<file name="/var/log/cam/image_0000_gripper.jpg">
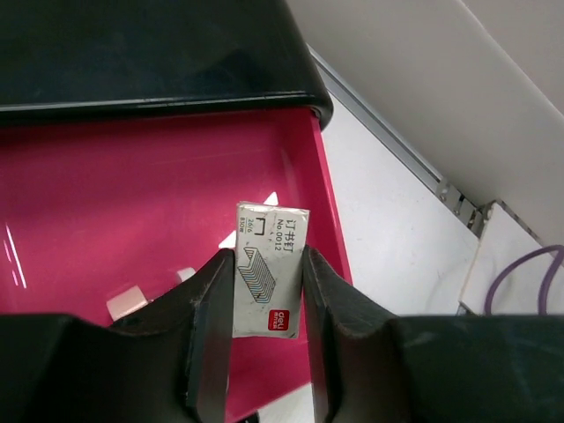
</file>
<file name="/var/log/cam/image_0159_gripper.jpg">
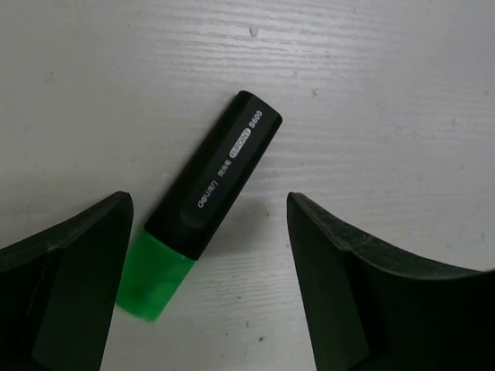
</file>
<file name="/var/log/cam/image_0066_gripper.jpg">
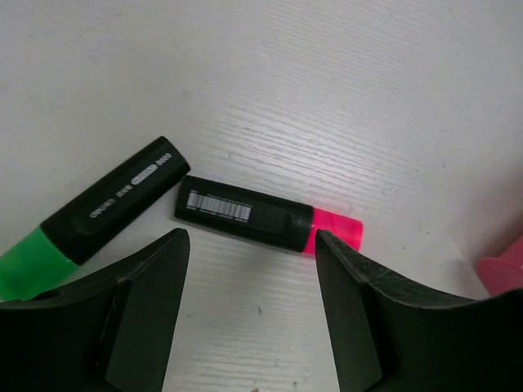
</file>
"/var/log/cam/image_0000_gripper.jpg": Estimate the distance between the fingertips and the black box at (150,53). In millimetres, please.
From the fingertips, the distance to the black box at (150,53) comes to 101 millimeters.
